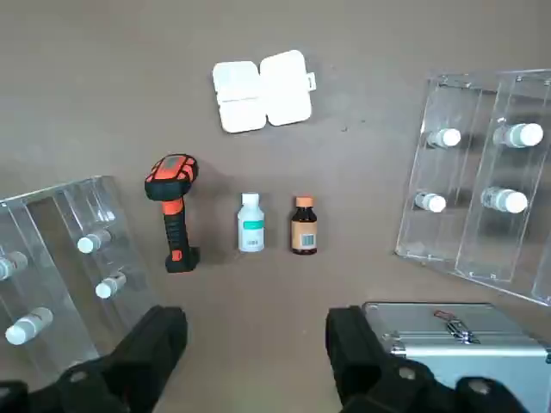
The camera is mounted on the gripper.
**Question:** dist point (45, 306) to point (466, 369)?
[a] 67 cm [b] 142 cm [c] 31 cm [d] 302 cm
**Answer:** a

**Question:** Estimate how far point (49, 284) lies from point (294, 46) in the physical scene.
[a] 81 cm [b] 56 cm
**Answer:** b

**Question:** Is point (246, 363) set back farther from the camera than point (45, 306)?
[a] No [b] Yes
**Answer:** b

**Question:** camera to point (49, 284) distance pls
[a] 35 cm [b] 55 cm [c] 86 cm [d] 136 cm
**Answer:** b

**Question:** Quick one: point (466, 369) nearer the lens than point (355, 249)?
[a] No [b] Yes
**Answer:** b

